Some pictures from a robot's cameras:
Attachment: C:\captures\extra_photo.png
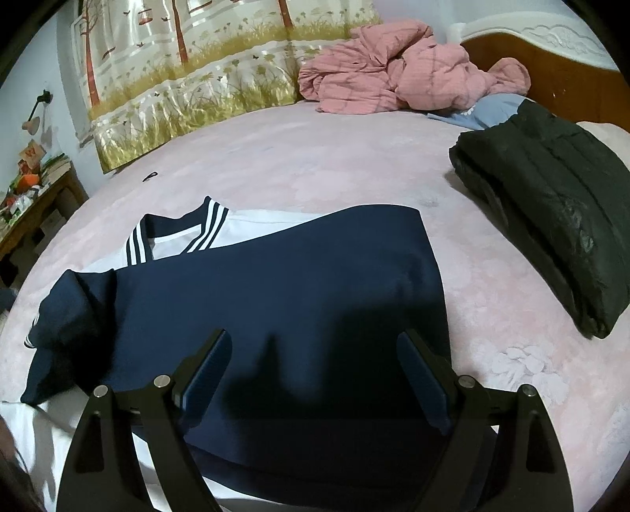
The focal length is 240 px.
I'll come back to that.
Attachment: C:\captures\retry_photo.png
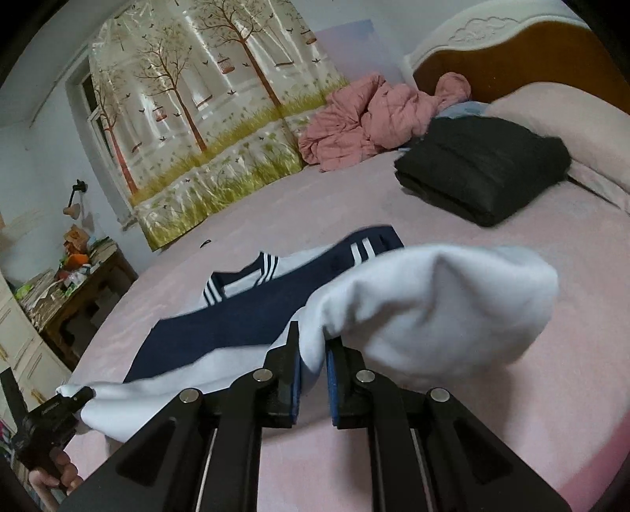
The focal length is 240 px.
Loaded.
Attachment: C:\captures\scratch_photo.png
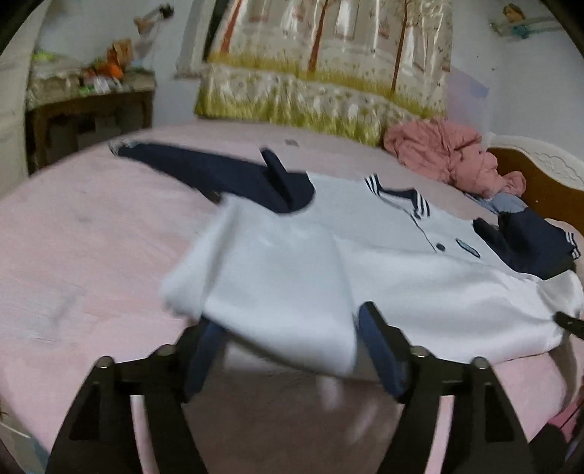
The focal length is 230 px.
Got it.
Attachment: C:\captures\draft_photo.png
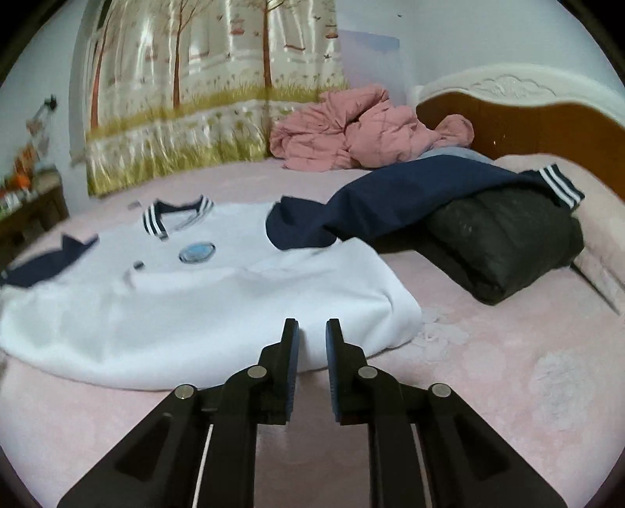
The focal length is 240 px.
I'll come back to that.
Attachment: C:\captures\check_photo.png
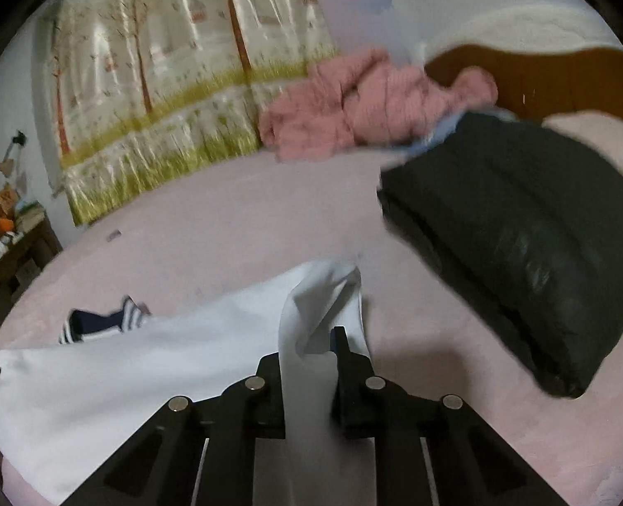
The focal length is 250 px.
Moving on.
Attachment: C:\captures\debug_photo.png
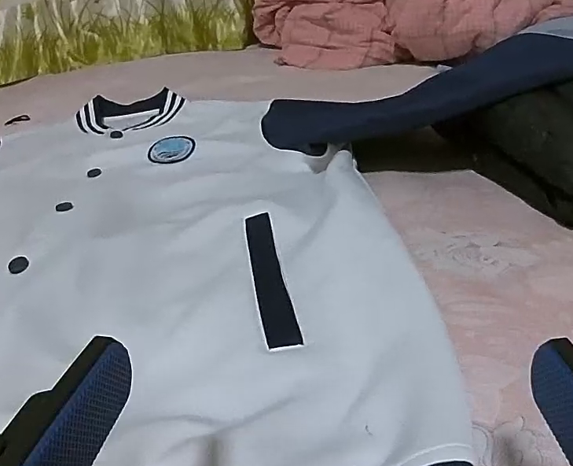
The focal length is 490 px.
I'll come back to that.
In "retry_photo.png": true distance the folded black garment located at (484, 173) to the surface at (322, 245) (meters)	0.309
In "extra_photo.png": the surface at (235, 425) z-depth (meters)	0.115
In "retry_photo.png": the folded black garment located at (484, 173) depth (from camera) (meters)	0.261
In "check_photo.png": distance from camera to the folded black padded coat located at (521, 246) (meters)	0.114
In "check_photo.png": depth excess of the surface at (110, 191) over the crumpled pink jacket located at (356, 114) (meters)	0.306
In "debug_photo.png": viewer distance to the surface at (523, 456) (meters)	0.158
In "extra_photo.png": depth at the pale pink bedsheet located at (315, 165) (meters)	0.361
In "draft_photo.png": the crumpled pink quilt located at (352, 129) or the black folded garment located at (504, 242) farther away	crumpled pink quilt
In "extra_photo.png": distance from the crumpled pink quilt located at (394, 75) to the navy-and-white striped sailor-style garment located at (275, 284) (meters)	0.748
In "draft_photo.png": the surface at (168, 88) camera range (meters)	0.837
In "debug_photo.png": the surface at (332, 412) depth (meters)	0.185
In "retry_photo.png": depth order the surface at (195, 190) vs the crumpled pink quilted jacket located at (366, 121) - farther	surface at (195, 190)
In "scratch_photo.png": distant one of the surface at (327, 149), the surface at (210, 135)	surface at (327, 149)
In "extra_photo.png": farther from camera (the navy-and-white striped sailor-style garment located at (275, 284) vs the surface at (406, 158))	surface at (406, 158)
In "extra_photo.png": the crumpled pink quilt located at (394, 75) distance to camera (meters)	0.541
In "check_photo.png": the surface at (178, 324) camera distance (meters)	0.188
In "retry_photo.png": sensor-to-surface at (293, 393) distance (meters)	0.073
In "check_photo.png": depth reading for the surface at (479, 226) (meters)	0.141
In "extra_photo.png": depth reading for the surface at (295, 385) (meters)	0.131
